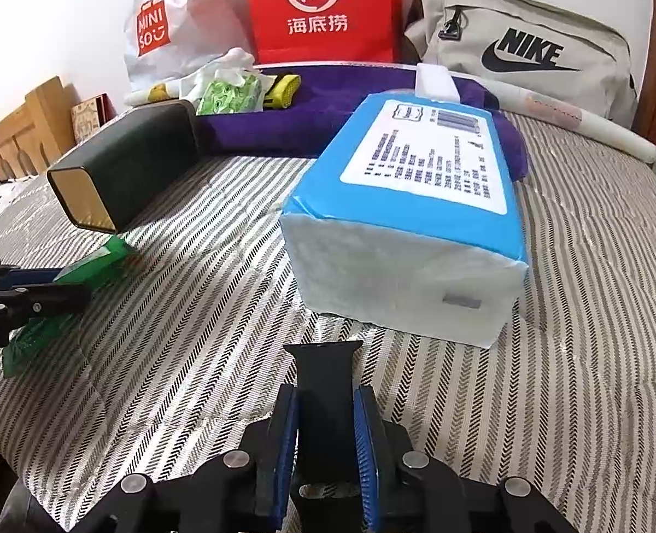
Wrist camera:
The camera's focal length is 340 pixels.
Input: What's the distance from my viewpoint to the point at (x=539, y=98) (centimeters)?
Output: About 33.3 cm
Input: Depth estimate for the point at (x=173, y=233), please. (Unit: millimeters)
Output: About 213 mm
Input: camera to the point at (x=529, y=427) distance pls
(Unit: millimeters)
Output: About 109 mm
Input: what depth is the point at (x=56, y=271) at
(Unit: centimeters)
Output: About 17.0 cm
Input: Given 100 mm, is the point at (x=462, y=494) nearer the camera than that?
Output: Yes
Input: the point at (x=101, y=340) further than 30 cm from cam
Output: No
